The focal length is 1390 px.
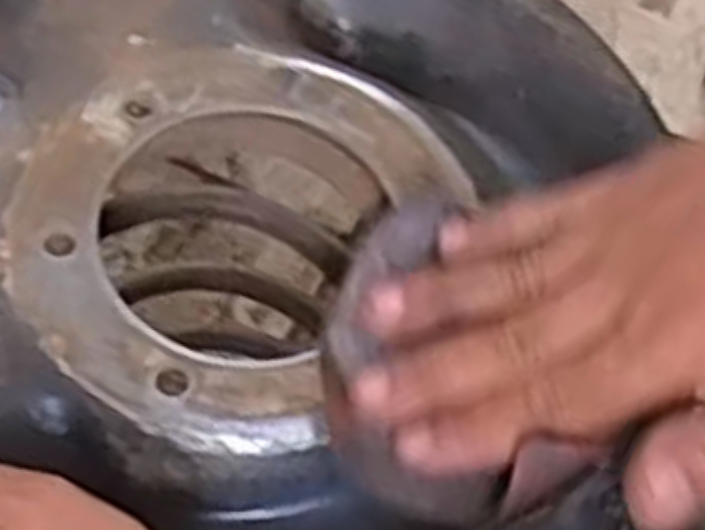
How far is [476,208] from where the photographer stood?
0.435m

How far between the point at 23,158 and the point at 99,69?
4.1 centimetres

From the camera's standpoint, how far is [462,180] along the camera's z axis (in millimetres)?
441

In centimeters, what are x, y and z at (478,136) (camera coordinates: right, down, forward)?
(4.1, -4.2, 46.8)

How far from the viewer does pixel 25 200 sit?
41.9 cm

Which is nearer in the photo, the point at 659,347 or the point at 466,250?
the point at 659,347

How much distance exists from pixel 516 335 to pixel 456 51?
0.128 metres

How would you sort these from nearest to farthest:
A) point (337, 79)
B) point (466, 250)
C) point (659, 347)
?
point (659, 347)
point (466, 250)
point (337, 79)

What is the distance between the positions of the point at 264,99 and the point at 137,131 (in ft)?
0.139

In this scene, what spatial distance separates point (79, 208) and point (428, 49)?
0.137 metres

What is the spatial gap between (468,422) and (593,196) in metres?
0.075

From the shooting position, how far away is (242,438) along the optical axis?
0.387m

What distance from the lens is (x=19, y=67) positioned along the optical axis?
0.446 metres

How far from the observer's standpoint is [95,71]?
44.9 cm

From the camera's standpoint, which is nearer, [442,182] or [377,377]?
[377,377]

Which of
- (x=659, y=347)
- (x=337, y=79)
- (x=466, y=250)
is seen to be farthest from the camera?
(x=337, y=79)

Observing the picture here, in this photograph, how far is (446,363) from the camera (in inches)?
15.24

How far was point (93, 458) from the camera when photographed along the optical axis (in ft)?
1.267

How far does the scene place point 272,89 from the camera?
451mm

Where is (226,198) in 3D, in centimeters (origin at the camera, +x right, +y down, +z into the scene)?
(-4.5, -2.4, 50.1)

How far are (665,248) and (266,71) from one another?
0.489 feet

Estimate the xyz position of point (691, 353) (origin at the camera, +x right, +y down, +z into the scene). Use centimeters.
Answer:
(8.7, 2.3, 36.3)
